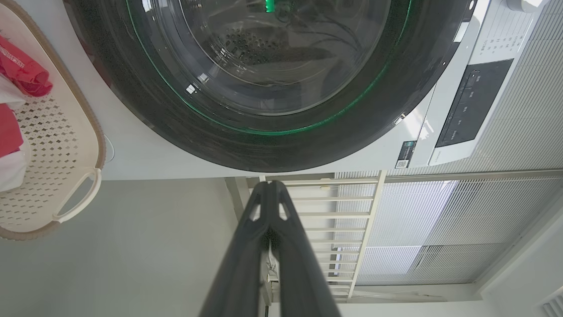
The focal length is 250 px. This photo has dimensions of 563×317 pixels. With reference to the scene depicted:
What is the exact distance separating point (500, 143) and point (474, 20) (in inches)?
66.77

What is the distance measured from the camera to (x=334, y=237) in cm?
201.0

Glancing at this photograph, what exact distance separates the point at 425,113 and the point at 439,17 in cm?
14.3

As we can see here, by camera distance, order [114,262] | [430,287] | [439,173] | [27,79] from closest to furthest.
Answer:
[27,79]
[114,262]
[439,173]
[430,287]

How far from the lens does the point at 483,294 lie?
92.07 inches

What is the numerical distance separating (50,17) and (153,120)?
0.208 m

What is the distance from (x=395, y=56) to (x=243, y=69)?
0.229 meters

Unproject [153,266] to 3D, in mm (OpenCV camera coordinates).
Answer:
(-455, 387, 830)

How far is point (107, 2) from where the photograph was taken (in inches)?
11.48

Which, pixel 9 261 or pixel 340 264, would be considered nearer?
pixel 9 261

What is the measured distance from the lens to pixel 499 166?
5.475ft

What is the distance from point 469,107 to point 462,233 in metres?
2.211

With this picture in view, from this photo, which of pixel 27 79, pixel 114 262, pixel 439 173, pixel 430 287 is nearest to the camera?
pixel 27 79

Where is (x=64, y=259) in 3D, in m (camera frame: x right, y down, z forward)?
(-0.467, 0.218, 0.480)

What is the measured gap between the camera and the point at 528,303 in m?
1.963

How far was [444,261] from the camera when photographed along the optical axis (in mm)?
2306

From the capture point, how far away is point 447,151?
0.421m

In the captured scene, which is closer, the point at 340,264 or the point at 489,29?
the point at 489,29

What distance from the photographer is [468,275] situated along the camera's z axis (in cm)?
241.1

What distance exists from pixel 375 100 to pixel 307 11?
165 mm

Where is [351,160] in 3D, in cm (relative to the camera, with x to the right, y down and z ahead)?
(12.6, 0.4, 44.3)

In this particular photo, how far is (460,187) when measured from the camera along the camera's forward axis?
70.44 inches

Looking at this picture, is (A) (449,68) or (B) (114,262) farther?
(B) (114,262)
